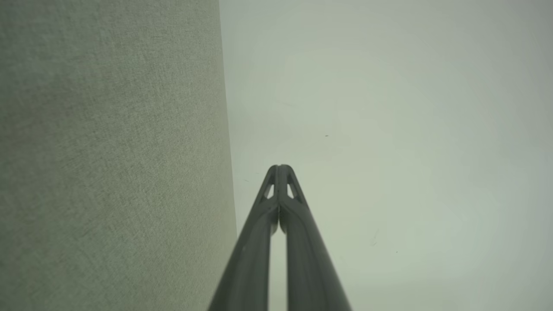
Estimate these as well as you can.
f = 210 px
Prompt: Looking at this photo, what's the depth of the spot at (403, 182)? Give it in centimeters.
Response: around 62 centimeters

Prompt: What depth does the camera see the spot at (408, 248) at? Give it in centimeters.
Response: around 73 centimeters

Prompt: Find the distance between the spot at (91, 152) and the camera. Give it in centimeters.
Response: around 11 centimeters

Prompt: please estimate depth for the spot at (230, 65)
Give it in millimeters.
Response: around 539 millimeters

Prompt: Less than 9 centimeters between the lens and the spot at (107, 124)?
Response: no

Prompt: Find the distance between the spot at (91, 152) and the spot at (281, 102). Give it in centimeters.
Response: around 49 centimeters

